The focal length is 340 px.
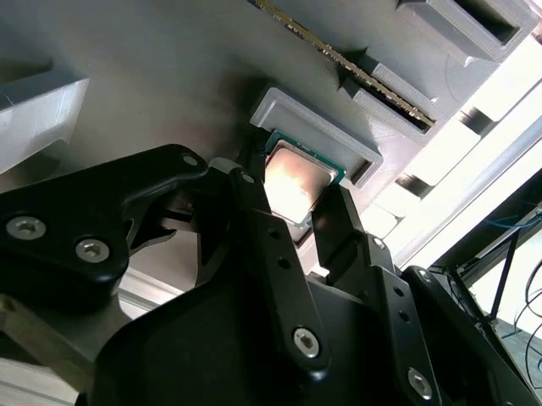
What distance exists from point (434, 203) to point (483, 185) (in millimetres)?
25

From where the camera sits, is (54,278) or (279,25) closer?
(54,278)

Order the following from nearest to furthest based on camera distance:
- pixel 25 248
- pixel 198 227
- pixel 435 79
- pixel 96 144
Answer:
pixel 25 248, pixel 198 227, pixel 435 79, pixel 96 144

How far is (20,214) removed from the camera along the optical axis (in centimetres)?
6.8

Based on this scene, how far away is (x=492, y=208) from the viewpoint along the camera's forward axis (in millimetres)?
177

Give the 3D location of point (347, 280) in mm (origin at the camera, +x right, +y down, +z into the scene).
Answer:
(26, 27, 114)

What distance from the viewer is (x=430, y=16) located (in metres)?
0.113

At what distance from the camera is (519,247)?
3.503 feet

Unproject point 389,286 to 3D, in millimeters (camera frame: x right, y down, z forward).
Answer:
(34, 25, 95)

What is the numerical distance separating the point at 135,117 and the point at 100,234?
0.305 ft

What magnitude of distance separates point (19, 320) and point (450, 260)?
130.0cm

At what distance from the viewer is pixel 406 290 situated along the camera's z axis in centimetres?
9.7

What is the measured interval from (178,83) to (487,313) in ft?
4.653

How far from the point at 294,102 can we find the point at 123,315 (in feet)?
0.322

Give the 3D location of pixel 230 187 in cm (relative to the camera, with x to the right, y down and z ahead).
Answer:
(-1.3, -0.4, 10.9)

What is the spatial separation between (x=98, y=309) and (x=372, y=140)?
4.96 inches

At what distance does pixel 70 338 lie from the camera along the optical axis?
0.202 ft

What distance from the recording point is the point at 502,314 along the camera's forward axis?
124.1 cm

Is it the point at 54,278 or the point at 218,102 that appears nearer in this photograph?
the point at 54,278

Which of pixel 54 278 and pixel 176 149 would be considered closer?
pixel 54 278

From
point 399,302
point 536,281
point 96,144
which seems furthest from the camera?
point 536,281

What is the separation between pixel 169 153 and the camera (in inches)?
4.34

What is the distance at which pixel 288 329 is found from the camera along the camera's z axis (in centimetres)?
6.6
